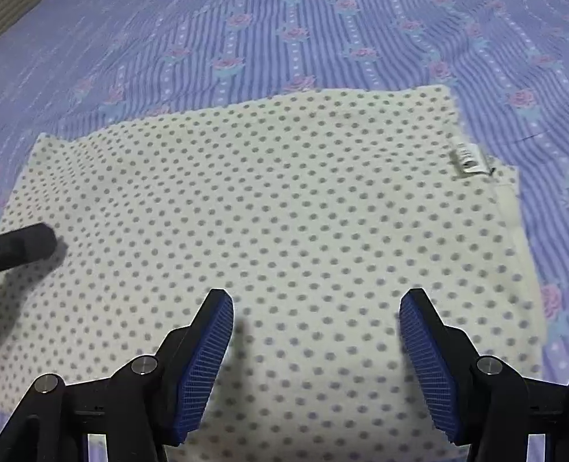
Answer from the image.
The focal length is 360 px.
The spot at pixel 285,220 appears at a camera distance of 0.17 metres.
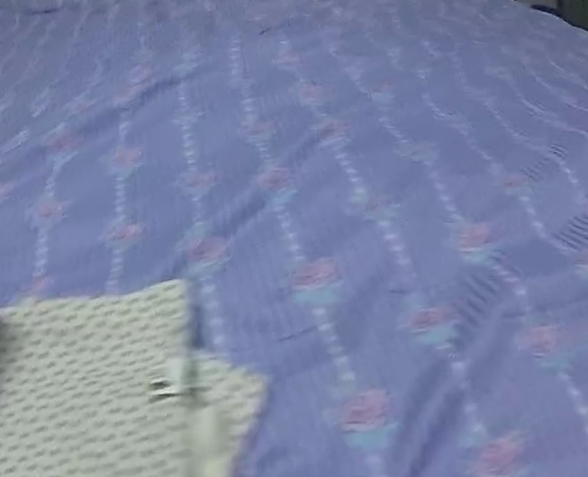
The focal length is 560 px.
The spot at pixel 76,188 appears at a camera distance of 0.38 metres.
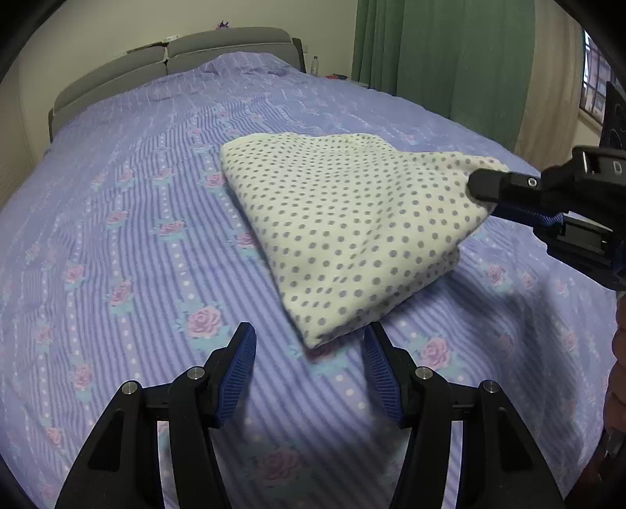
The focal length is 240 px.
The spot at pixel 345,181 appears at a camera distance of 0.15 metres.
